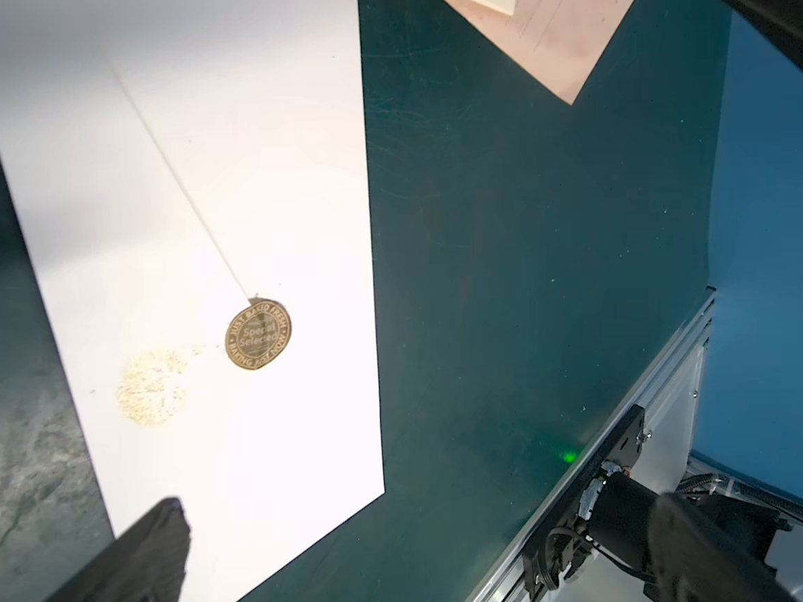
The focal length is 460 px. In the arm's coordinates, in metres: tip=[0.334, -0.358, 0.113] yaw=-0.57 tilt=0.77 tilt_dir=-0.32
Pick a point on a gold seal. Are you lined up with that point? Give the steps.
Gold seal: pixel (259, 327)
Going straight down, the gripper lands at: (232, 330)
Offset right in the picture ≈ 0.010 m
Offset up in the picture ≈ -0.003 m
Picture right, in the arm's axes = (cos(yaw), sin(yaw)) = (cos(-0.57), sin(-0.57)) = (0.842, -0.540)
Picture up, in the arm's axes = (-sin(yaw), cos(yaw)) = (0.540, 0.842)
Move = offset right * picture right + offset up * picture up = 0.010 * (0.842, -0.540) + (-0.003) * (0.540, 0.842) = (0.007, -0.008) m
Target = tip + move = (0.334, -0.358) + (0.007, -0.008) = (0.341, -0.366) m
Distance to move = sqrt(0.007^2 + (-0.008)^2) = 0.011 m
Lined up (within 0.02 m)? 0.011 < 0.02, so yes
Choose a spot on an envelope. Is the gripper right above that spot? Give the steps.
Envelope: pixel (172, 79)
Going straight down, the gripper lands at: (232, 330)
Offset right in the picture ≈ -0.008 m
Offset up in the picture ≈ 0.078 m
Picture right, in the arm's axes = (cos(yaw), sin(yaw)) = (cos(-0.57), sin(-0.57)) = (0.842, -0.540)
Picture up, in the arm's axes = (-sin(yaw), cos(yaw)) = (0.540, 0.842)
Move = offset right * picture right + offset up * picture up = -0.008 * (0.842, -0.540) + 0.078 * (0.540, 0.842) = (0.035, 0.070) m
Target = tip + move = (0.334, -0.358) + (0.035, 0.070) = (0.369, -0.288) m
Distance to move = sqrt(0.035^2 + 0.070^2) = 0.078 m
Lined up (within 0.02 m)? 0.078 >= 0.02, so no
